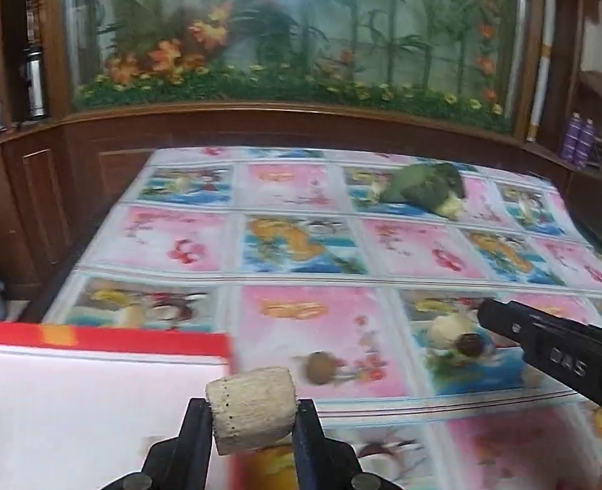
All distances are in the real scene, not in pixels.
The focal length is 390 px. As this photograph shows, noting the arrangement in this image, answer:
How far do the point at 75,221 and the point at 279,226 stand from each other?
4.176 feet

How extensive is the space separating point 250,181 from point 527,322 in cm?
44.2

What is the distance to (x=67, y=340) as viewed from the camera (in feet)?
0.741

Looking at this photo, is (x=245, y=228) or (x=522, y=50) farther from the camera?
(x=522, y=50)

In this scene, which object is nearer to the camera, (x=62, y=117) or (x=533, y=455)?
(x=533, y=455)

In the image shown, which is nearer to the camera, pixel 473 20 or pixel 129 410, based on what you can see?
pixel 129 410

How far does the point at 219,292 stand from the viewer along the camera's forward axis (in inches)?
13.16

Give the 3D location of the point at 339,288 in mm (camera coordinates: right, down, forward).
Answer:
(36, 39, 357)

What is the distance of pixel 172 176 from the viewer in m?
0.551

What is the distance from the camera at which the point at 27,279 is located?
1.307 metres

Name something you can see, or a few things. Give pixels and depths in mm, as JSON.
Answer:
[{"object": "small brown round fruit", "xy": [322, 368], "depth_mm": 269}]

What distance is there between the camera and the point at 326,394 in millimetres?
249

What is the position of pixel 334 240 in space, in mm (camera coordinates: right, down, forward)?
(38, -5, 436)

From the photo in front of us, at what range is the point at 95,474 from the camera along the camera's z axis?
0.162m

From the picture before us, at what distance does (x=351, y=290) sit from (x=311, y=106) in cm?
107.5

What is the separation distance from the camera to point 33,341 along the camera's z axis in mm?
220

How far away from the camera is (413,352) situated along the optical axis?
0.963 ft

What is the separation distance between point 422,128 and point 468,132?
196 mm
